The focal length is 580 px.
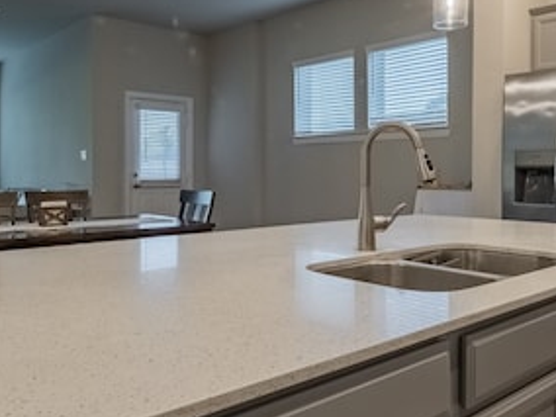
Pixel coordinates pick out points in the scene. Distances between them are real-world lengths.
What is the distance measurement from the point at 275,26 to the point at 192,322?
5937 millimetres

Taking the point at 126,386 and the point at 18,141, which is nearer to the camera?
the point at 126,386

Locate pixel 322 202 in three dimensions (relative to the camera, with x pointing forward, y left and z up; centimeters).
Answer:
(606, -45, 8)

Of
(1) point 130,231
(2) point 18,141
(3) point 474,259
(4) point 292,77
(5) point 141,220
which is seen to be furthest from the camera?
(2) point 18,141

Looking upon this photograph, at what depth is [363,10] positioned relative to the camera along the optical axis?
18.0ft

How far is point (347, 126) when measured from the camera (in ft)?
18.9

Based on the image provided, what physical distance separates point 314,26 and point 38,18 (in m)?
3.21

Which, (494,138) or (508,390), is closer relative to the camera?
(508,390)

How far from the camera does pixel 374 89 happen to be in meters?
5.46

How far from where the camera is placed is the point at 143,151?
6920 millimetres

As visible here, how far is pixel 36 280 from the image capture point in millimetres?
1378

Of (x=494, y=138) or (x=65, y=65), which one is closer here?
(x=494, y=138)

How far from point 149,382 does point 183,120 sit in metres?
6.74

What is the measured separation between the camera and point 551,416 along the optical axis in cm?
134

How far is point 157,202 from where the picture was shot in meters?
7.07

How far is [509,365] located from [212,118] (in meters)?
6.52

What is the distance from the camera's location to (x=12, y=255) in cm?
175

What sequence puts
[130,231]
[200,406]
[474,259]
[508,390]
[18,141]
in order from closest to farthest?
[200,406] < [508,390] < [474,259] < [130,231] < [18,141]

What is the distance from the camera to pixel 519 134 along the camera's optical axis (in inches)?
144

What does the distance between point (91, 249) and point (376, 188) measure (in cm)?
404

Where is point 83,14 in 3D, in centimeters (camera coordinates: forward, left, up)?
(640, 220, 220)

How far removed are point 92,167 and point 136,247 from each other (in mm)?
4943

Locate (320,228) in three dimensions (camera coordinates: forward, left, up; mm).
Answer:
(2422, -173, -75)
